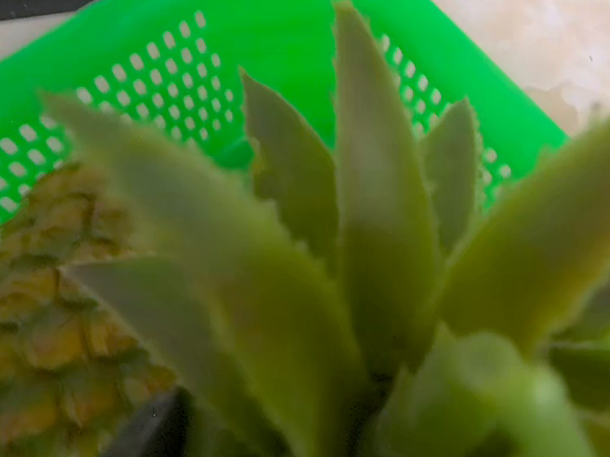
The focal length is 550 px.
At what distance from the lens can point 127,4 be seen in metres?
0.191

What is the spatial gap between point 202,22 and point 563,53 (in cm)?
20.8

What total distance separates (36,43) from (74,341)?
0.307ft

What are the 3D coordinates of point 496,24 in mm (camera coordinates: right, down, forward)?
(113, -112, 298)

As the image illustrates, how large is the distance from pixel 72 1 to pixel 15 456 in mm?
245

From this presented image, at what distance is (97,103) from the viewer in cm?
20.3

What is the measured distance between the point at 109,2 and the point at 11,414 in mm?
124

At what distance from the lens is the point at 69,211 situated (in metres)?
0.170

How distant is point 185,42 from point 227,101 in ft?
0.132

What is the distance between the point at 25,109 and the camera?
18.6cm

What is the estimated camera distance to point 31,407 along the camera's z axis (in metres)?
0.161

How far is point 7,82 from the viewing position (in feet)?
0.597

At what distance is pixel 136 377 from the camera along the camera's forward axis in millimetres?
166

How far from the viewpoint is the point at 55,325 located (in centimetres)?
16.2

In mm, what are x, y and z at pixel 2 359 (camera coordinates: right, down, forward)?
(-80, 31, 162)

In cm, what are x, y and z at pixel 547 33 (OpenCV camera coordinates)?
(14.2, -10.6, 29.6)

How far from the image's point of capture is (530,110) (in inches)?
7.22
